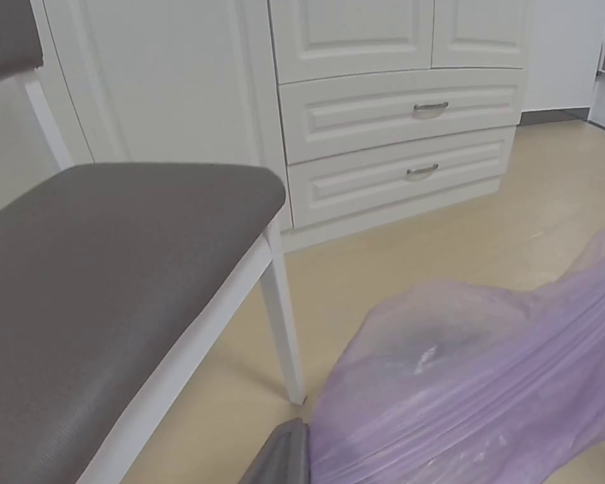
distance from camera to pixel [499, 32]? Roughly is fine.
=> It's 737 mm away.
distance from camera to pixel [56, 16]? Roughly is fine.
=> It's 425 mm away.
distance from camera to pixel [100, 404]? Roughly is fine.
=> It's 138 mm away.
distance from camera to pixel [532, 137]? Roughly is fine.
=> It's 1562 mm away.
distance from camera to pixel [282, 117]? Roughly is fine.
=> It's 690 mm away.
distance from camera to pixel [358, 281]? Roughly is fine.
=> It's 811 mm away.
